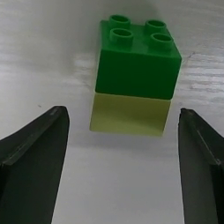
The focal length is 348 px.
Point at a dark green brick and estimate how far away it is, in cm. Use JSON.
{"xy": [138, 61], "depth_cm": 12.8}
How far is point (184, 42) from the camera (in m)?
0.163
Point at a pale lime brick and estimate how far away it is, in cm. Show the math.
Pixel: (127, 114)
Opposite edges: (92, 112), (165, 119)
Apparent size = √((165 − 92)² + (119 − 112)²) = 73 px
Physical size ≈ 3.0 cm
Depth = focal length × physical size / apparent size = 348 × 3.0 / 73 = 14.3 cm
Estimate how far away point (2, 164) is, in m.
0.085
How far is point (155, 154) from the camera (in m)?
0.196
